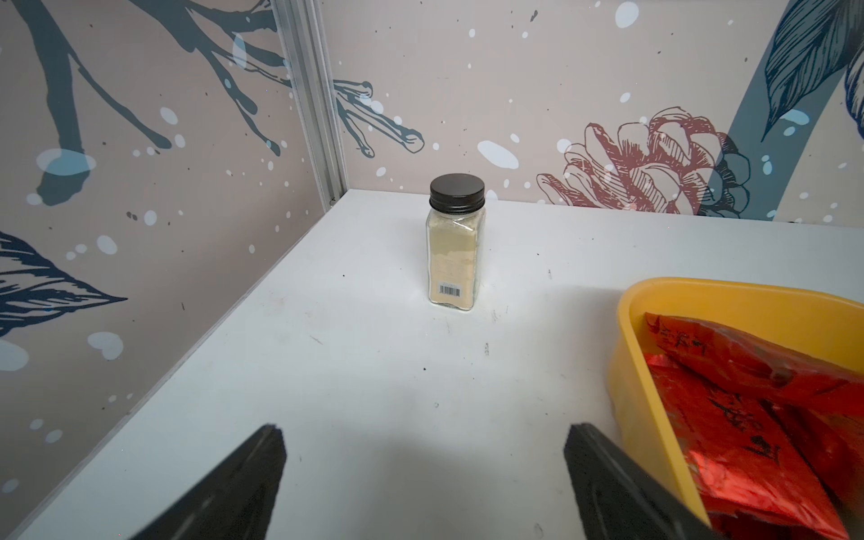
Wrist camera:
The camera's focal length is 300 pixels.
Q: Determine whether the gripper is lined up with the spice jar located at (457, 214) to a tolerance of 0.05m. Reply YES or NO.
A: YES
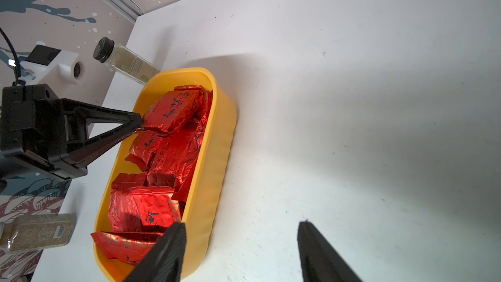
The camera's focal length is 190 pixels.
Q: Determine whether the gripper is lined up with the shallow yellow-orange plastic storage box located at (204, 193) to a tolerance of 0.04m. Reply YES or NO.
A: NO
